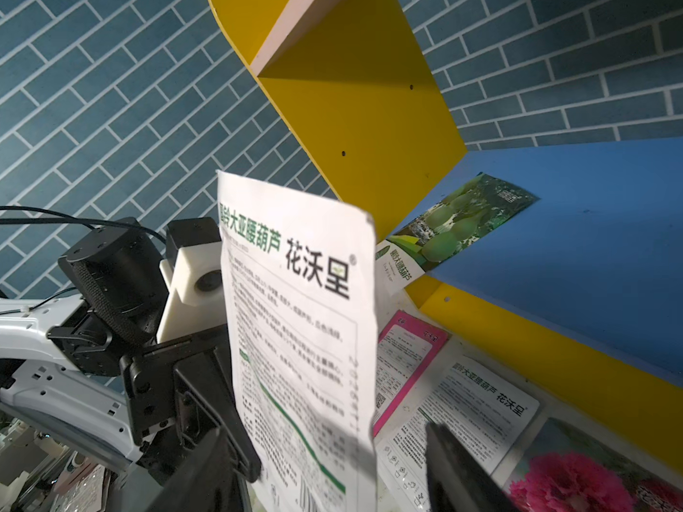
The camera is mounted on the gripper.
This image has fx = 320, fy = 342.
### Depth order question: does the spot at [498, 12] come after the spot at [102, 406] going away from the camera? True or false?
true

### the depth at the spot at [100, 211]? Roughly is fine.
64 centimeters

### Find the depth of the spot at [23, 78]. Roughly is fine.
54 centimeters

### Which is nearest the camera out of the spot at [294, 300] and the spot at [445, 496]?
the spot at [445, 496]

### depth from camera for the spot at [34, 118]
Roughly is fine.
56 centimeters

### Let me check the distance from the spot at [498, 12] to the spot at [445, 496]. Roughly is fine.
62 centimeters

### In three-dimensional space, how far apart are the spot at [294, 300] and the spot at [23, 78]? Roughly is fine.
78 centimeters

